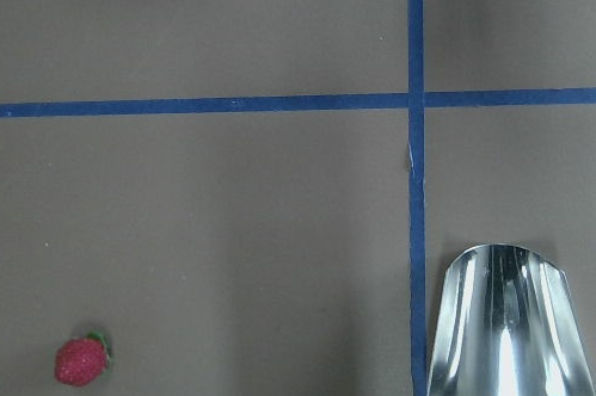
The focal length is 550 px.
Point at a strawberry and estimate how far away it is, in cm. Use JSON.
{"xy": [83, 362], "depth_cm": 35.8}
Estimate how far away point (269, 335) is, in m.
0.368
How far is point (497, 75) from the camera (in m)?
0.357
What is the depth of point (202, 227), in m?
0.375
